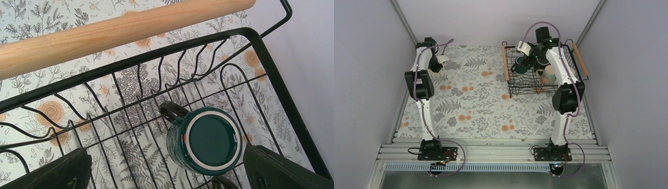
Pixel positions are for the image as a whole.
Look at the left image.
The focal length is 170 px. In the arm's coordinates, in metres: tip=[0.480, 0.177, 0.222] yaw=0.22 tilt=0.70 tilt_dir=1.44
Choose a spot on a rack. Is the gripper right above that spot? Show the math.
Rack: pixel (130, 65)
Spot straight below the gripper: (139, 139)
Offset right in the picture ≈ -0.024 m
Offset up in the picture ≈ 0.076 m
Picture right, in the arm's axes = (cos(yaw), sin(yaw)) = (cos(0.22), sin(0.22)) = (0.976, 0.218)
Picture up, in the arm's axes = (-sin(yaw), cos(yaw)) = (-0.218, 0.976)
Move = offset right × picture right + offset up × picture up = -0.024 × (0.976, 0.218) + 0.076 × (-0.218, 0.976) = (-0.040, 0.069) m
Target = tip + move = (0.480, 0.177) + (-0.040, 0.069) = (0.440, 0.246) m
Distance to move = √((-0.040)² + 0.069²) = 0.080 m
Lined up (within 0.02 m)? 0.080 ≥ 0.02, so no
